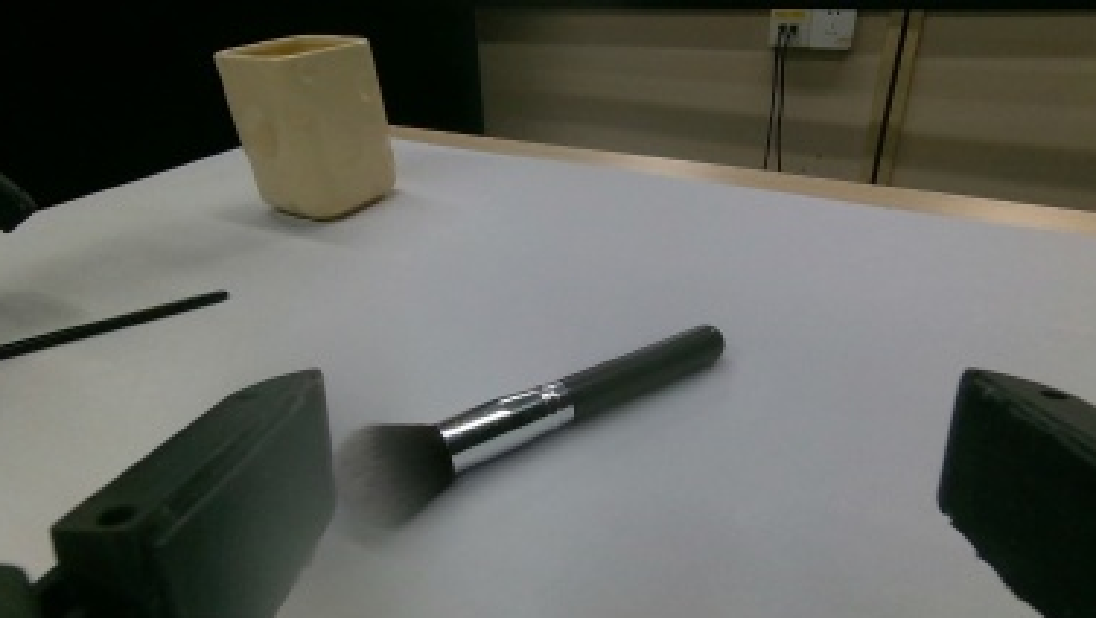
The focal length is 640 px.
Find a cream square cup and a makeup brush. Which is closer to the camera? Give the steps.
Cream square cup: at (304, 94), depth: about 39.9 cm
Makeup brush: at (400, 462), depth: about 21.0 cm
Depths: 21.0 < 39.9
Answer: makeup brush
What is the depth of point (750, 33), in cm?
137.0
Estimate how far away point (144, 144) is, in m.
0.809
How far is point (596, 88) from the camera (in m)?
1.605
